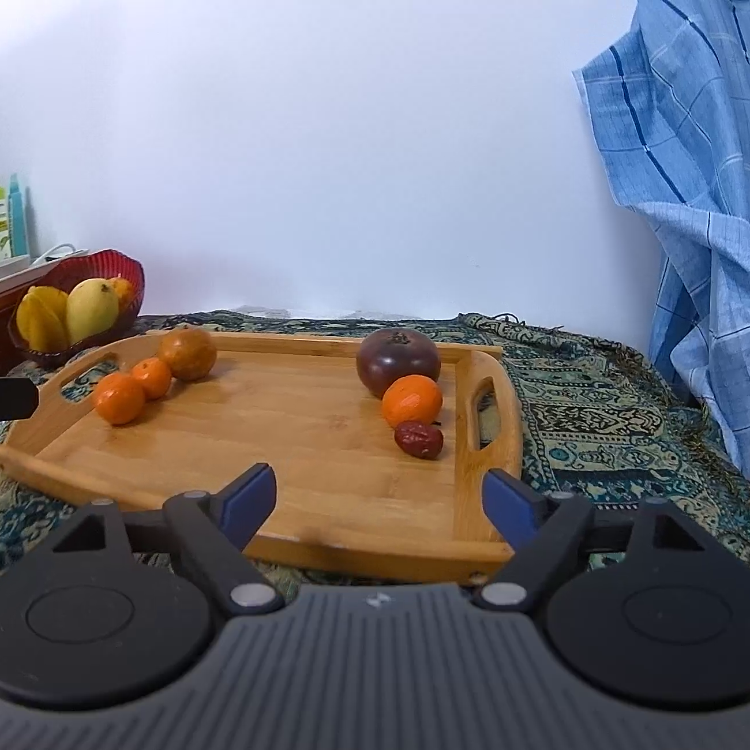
Query: If a hook dragged the patterned cloth seen at x=608, y=431 horizontally until it reached the nearer side edge of the picture, would it move left or right?
Result: right
Query: Which side of centre would the patterned cloth seen at x=608, y=431 appear on in a copy of this photo wrongly mirrored left-to-right twice, right or left?
Result: right
